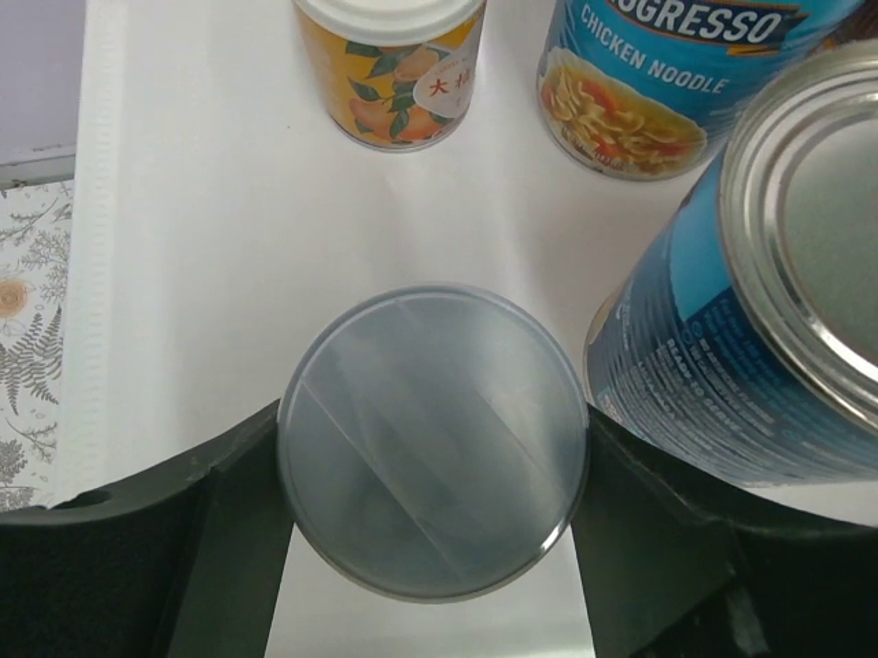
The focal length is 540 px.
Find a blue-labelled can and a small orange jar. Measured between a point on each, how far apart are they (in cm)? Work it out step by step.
Blue-labelled can: at (733, 352), depth ≈ 10.2 cm
Small orange jar: at (391, 61), depth ≈ 16.6 cm
Gap in the image plane ≈ 11.5 cm
Depth gap = 16.6 - 10.2 = 6.4 cm
Straight-line distance = √(gap in the image plane² + depth gap²) = √(11.5² + 6.4²) = 13.2 cm
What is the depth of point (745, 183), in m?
0.10
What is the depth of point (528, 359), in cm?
11.7
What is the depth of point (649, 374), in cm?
13.9
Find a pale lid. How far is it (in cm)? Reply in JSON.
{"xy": [364, 21], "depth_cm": 15.3}
